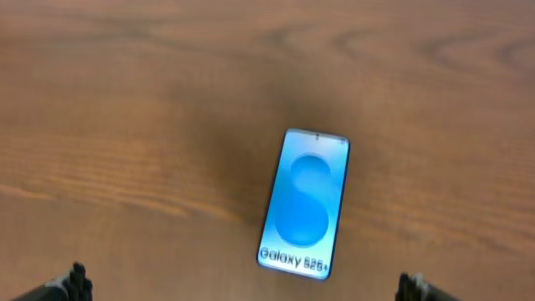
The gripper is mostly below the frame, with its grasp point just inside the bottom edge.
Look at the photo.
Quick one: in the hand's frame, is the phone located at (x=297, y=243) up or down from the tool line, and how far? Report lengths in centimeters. Down 13.0 centimetres.
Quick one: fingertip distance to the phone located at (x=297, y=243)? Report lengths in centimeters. About 24.0 centimetres.
